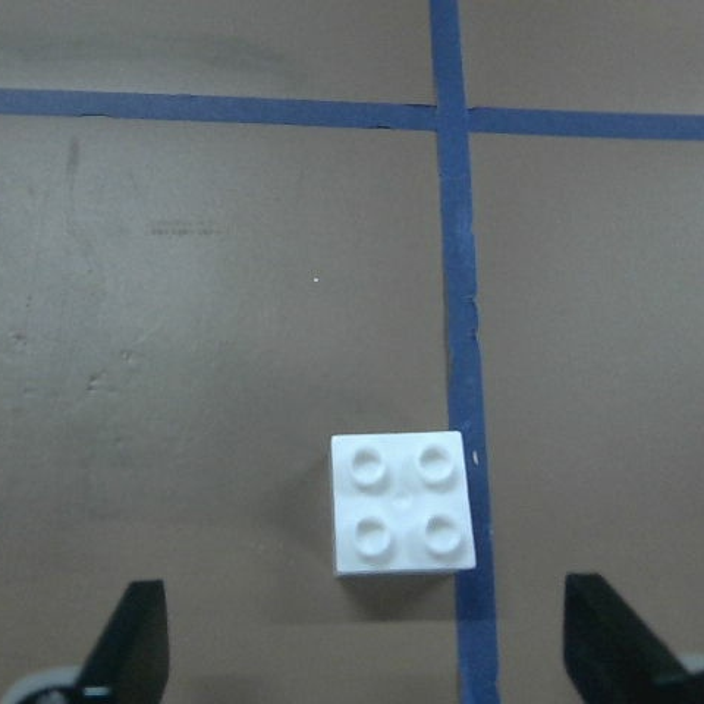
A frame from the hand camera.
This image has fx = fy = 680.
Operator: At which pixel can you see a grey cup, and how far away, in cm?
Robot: I don't see any grey cup in this image.
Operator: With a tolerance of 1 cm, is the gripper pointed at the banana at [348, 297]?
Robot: I don't see the banana anywhere in the frame.
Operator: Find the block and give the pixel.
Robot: [404, 503]
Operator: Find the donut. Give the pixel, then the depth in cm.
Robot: This image doesn't seem to have a donut in it.
